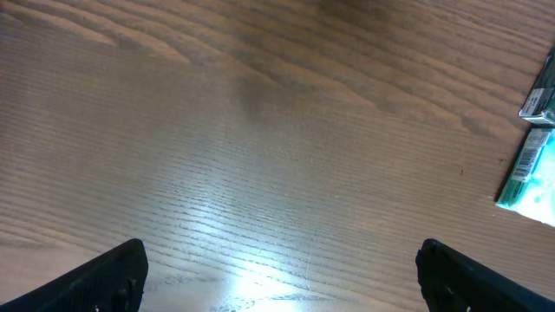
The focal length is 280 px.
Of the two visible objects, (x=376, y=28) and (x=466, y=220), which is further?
(x=466, y=220)

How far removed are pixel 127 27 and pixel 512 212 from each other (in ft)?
1.248

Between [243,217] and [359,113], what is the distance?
13.8cm

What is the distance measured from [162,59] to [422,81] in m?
0.222

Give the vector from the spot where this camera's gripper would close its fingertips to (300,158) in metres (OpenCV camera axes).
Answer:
(0.019, -0.032, 0.153)

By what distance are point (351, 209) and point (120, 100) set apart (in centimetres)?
22.2

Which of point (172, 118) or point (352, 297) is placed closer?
point (172, 118)

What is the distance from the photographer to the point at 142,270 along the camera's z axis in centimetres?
9.4

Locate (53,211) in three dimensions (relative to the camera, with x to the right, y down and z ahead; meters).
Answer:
(-0.201, 0.049, 0.246)

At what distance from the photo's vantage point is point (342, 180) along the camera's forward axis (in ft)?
0.827

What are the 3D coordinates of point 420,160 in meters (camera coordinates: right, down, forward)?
(0.126, 0.004, 0.252)

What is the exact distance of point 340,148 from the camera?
0.814 feet

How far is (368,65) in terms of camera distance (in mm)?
240

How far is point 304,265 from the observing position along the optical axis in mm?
261

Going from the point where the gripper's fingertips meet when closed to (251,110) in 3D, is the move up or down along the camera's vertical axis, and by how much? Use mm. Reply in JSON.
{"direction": "up", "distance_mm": 73}

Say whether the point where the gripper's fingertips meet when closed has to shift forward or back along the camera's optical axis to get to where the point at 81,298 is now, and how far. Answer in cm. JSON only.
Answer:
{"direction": "back", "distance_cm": 2.9}

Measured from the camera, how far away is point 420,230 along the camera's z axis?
26.1 centimetres

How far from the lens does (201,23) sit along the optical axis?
0.758ft

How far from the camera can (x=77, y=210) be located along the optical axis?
24.7 centimetres

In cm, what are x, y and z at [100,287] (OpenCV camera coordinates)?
(-4.6, 3.4, 7.2)

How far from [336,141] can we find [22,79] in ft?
0.884

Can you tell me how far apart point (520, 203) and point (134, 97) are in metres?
0.338

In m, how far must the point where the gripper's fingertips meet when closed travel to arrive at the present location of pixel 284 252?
0.172

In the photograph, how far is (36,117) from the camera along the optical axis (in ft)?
0.773
